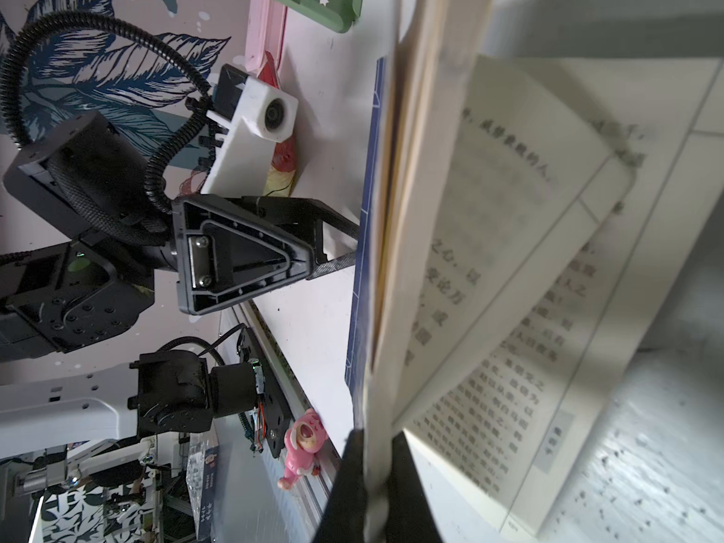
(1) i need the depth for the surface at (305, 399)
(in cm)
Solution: Roughly 35.8 cm.
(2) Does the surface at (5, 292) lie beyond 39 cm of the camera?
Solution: No.
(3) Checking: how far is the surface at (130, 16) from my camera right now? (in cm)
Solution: Roughly 49.2 cm.
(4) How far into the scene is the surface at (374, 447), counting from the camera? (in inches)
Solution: Roughly 2.9 in.
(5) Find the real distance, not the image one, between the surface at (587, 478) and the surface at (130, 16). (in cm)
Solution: Roughly 73.1 cm.
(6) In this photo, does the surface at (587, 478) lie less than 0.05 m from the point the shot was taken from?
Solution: No.
